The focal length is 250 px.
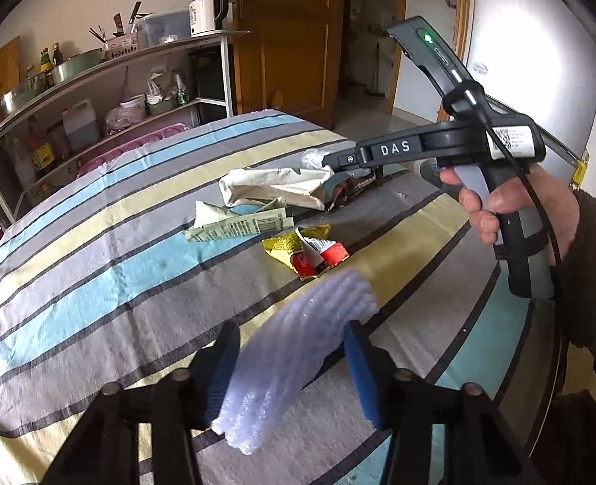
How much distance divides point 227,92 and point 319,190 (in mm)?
961

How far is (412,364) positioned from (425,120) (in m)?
2.666

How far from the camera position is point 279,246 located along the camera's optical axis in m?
0.165

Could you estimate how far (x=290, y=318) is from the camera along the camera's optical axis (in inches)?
4.56

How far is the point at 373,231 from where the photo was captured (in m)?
0.200

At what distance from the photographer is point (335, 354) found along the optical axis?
0.418 ft

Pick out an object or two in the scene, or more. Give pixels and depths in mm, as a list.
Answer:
- green-white torn wrapper (234, 224): 180 mm
- white crushed carton (274, 188): 180 mm
- pale ribbed foam sheet (294, 348): 108 mm
- striped tablecloth (92, 267): 161 mm
- dark brown wrapper (351, 190): 222 mm

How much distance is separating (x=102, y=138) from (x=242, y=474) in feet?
4.075

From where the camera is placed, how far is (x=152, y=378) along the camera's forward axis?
108 millimetres

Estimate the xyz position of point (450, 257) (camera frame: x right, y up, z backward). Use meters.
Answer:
(0.129, -0.010, -0.183)

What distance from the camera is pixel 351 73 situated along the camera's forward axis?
261.3cm

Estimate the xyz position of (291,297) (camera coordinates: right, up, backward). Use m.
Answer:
(-0.004, -0.034, -0.153)

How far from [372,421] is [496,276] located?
7.39 inches

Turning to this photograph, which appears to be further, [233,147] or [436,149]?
[233,147]

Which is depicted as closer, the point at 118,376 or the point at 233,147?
the point at 118,376

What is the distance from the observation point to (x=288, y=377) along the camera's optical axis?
0.330ft

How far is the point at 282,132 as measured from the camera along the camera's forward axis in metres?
0.346

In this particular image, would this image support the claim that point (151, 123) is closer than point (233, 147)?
No
